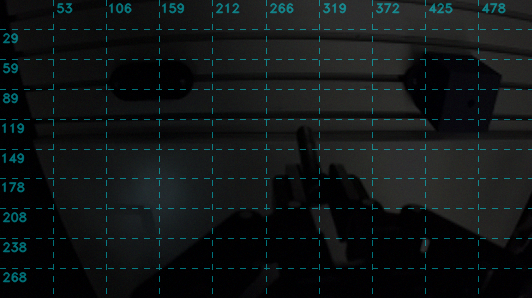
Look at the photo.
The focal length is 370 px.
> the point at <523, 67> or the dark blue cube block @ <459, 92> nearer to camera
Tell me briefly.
Should be the dark blue cube block @ <459, 92>.
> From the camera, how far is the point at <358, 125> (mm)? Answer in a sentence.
I'd estimate 463 mm.
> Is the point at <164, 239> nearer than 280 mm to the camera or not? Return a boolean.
false
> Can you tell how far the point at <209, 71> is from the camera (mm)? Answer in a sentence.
Its depth is about 420 mm.
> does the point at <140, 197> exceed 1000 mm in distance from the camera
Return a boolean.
false
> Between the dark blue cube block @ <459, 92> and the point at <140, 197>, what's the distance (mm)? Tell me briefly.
About 436 mm.
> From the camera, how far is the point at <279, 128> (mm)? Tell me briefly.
Somewhere near 462 mm.
